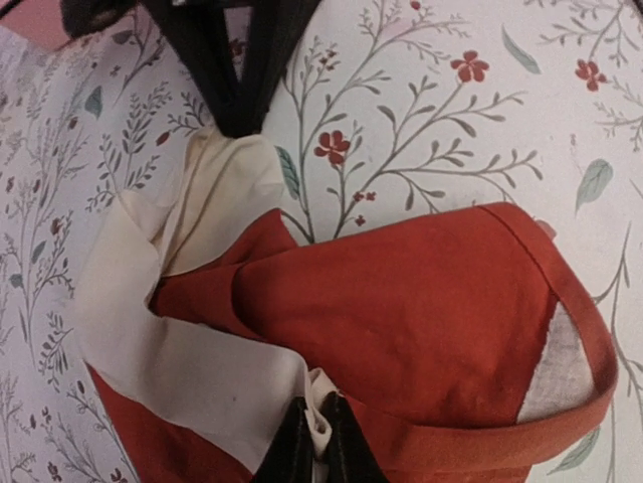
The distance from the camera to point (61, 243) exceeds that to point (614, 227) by 2.9 inches.
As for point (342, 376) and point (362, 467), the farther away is point (342, 376).
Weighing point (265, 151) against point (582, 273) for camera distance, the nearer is point (582, 273).
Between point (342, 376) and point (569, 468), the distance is 4.1 inches.
